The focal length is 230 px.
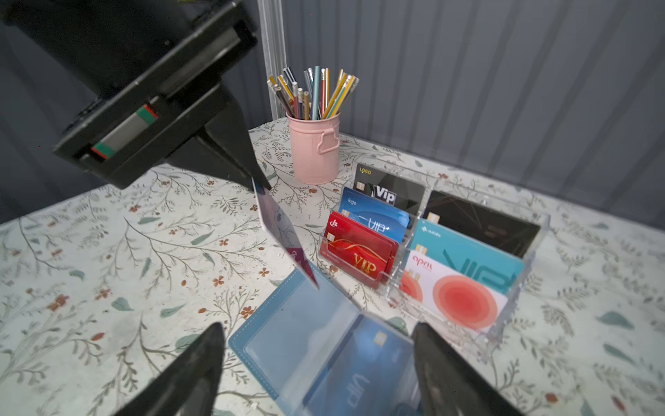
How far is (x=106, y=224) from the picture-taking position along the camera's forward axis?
371 mm

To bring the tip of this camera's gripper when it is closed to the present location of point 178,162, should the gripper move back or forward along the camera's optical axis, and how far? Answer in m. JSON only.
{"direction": "forward", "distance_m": 0.027}

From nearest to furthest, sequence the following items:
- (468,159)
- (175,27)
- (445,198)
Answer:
1. (175,27)
2. (445,198)
3. (468,159)

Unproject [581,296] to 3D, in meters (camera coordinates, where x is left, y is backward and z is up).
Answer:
(-0.289, -0.258, -0.097)

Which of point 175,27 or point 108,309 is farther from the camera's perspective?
point 108,309

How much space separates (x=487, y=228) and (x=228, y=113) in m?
0.244

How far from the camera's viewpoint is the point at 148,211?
395mm

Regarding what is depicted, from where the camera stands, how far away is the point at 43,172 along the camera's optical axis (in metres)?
0.425

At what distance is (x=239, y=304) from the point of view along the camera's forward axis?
26.2 cm

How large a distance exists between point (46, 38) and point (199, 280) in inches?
10.02

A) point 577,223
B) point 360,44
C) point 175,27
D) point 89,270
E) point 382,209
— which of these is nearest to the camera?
point 175,27

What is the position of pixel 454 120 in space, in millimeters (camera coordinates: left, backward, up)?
(-276, -478, 159)

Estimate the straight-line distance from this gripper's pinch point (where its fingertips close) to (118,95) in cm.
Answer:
12.3

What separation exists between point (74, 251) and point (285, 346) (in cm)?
34.3

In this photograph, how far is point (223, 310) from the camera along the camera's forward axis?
0.844 ft

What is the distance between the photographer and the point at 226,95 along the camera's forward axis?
11.4 centimetres

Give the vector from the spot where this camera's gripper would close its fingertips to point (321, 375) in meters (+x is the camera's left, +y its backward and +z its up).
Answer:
(-0.002, -0.094, -0.080)

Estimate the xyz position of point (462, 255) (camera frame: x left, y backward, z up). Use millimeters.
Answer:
(-139, -226, -48)

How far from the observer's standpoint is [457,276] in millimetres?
221

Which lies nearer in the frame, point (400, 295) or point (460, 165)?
point (400, 295)

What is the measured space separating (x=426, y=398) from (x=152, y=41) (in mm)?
167

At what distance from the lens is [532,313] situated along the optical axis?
0.245m

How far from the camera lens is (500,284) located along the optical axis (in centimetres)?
21.1

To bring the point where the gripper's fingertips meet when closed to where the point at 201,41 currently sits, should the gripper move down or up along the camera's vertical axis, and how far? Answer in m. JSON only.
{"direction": "up", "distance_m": 0.114}

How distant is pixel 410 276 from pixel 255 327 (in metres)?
0.165

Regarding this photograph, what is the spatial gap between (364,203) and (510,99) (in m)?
0.348

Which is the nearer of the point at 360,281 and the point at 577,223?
the point at 360,281
